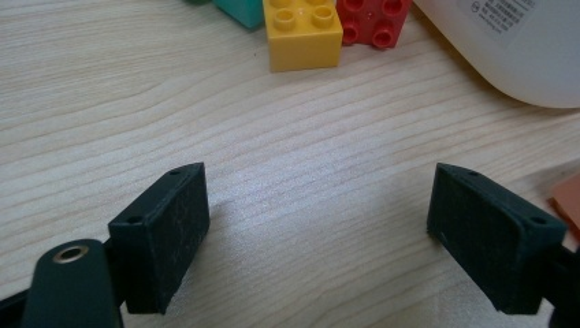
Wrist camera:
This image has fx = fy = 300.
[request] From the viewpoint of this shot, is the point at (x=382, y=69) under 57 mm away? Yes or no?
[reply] No.
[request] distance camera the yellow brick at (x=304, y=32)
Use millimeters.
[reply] Roughly 123 mm.
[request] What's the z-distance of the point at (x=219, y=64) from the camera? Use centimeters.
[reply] Approximately 14.0 cm.
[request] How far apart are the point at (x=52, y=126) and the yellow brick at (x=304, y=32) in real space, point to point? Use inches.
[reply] That's roughly 4.4 in.
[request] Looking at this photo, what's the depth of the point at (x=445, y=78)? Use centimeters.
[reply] That's 13.6 cm.
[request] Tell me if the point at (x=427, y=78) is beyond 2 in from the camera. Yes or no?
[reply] Yes.
